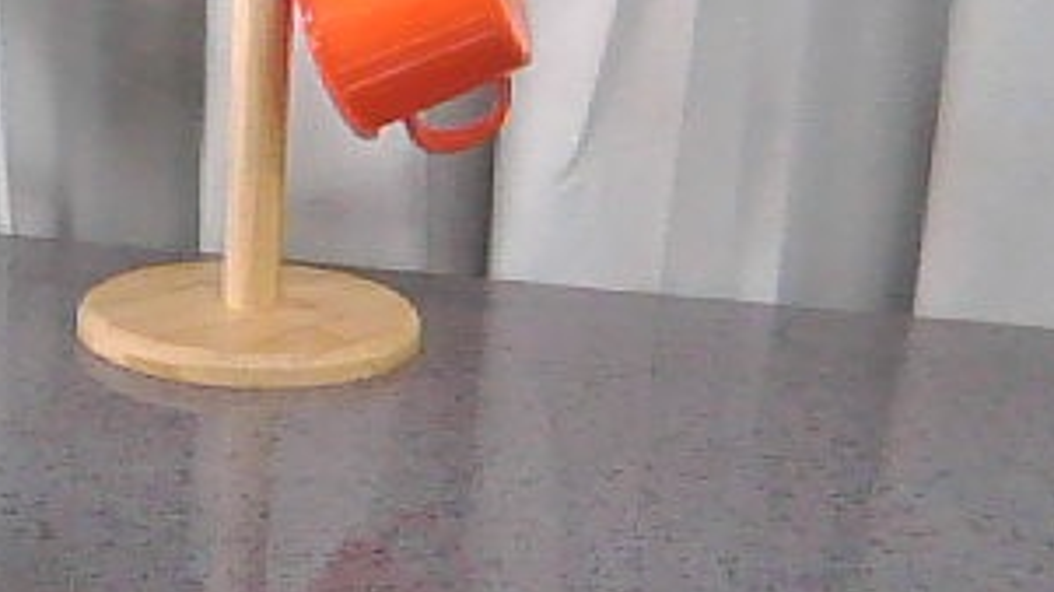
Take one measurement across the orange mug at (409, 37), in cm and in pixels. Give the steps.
Physical size ≈ 7.3 cm
Edges: (319, 69), (518, 1)
Size in the image = √((518 − 319)² + (69 − 1)²) = 210 px
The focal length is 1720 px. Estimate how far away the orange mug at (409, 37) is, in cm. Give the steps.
Depth = focal length × physical size ÷ size in the image = 1720 × 7.3 ÷ 210 = 59.8 cm
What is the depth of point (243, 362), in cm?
61.3
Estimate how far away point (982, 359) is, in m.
0.69
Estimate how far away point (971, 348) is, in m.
0.71
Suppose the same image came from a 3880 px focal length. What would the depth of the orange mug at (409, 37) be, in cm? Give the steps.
Depth = focal length × physical size ÷ size in the image = 3880 × 7.3 ÷ 210 = 134.9 cm
